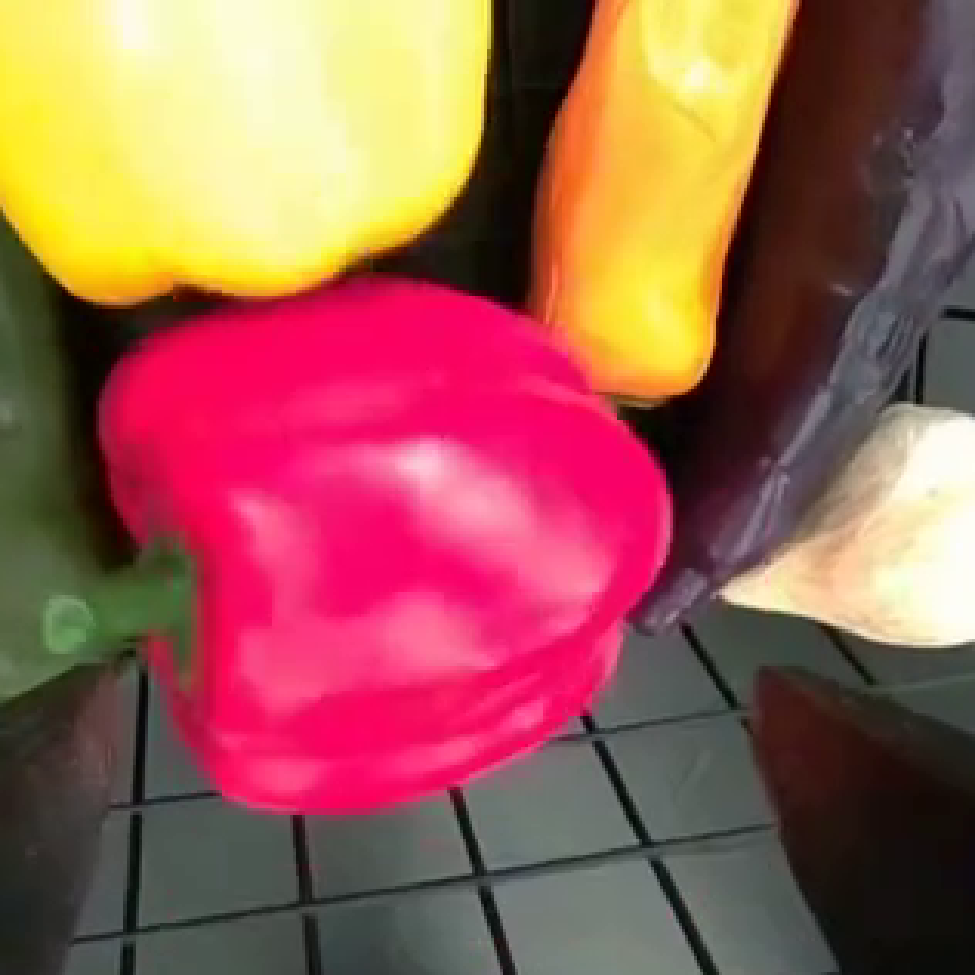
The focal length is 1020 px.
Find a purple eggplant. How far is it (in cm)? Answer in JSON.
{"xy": [868, 251], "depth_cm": 16.3}
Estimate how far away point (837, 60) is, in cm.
15.7
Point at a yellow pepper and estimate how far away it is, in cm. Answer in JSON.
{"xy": [202, 124], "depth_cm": 12.2}
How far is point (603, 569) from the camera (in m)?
0.135
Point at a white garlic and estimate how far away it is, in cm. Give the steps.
Location: (911, 526)
Edge pixels: (874, 640), (968, 414)
Size in the image = √((968 − 874)² + (640 − 414)²) = 245 px
True size ≈ 4.5 cm
Depth = focal length × true size / size in the image = 1020 × 4.5 / 245 = 18.7 cm
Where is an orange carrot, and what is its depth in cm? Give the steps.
Location: (664, 186)
Edge pixels: (544, 160), (739, 208)
Size in the image = √((739 − 544)² + (208 − 160)²) = 201 px
True size ≈ 3.2 cm
Depth = focal length × true size / size in the image = 1020 × 3.2 / 201 = 16.2 cm
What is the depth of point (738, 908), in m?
0.254
